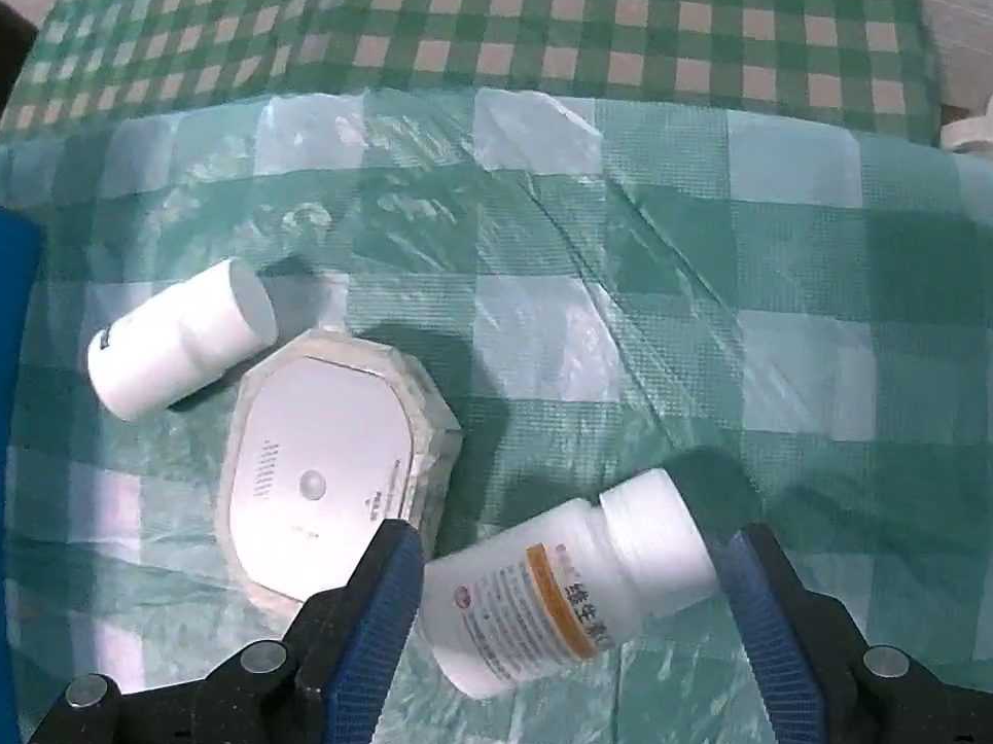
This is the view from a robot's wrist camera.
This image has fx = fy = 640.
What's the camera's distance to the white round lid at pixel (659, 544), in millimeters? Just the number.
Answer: 115
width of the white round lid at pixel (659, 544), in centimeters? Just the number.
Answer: 1.6
